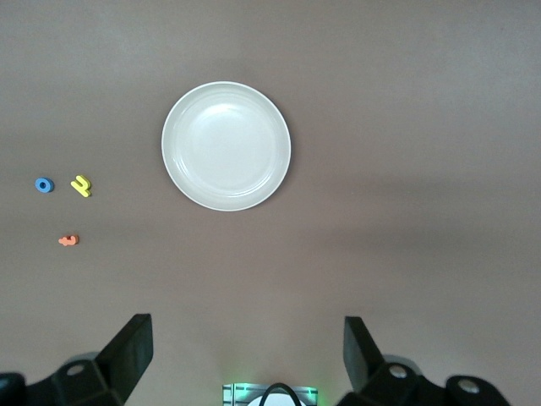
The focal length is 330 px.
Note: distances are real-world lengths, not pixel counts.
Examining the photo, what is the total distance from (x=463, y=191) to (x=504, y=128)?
112mm

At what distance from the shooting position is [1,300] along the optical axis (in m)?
0.62

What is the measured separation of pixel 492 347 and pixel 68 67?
0.90 meters

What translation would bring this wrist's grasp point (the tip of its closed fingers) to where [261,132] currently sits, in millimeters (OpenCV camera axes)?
(-6, -172, 349)

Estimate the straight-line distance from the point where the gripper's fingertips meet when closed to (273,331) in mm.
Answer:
507

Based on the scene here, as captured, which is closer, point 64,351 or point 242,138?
point 242,138

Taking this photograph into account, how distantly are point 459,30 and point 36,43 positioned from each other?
0.62m

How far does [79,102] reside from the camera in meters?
0.51

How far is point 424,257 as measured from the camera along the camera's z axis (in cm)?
58.0

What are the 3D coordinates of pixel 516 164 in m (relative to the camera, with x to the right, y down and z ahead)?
(0.398, -0.065, 0.528)

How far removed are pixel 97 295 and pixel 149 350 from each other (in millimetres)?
558

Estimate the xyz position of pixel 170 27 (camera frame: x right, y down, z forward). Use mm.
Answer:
(-150, -259, 475)

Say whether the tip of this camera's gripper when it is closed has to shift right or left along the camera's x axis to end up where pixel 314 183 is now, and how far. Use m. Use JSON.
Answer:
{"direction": "right", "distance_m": 0.081}

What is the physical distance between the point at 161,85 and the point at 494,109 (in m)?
0.52

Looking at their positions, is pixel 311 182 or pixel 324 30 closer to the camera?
pixel 324 30

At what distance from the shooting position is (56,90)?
504 millimetres

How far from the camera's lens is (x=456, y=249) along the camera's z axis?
0.57m

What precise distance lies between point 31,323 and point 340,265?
24.07 inches

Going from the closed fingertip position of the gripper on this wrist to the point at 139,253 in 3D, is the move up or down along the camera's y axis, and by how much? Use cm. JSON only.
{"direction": "down", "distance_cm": 2.9}

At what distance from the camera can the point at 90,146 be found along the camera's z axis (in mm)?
530

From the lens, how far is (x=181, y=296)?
61.4cm

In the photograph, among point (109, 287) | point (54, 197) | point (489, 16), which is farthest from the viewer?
point (109, 287)

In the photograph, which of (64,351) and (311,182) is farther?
(64,351)

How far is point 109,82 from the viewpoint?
0.50m

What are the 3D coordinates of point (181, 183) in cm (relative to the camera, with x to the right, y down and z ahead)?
(-14.7, -3.3, 52.6)

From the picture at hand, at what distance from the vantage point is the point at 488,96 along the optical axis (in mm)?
497

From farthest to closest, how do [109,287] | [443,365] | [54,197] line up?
[443,365] → [109,287] → [54,197]
